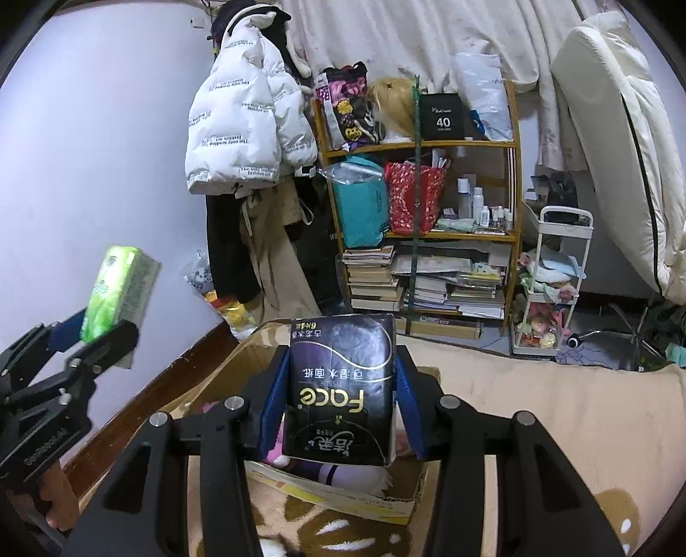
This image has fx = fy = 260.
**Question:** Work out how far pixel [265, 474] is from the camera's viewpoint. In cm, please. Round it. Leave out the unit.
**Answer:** 19

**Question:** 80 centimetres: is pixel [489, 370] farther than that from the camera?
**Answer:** No

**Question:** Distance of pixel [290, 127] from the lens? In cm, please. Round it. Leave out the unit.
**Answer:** 73

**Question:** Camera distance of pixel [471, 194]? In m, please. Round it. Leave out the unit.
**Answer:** 0.85

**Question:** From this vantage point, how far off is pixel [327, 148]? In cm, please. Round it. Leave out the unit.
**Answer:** 87

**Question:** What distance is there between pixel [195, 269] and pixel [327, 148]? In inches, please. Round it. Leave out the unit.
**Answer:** 28

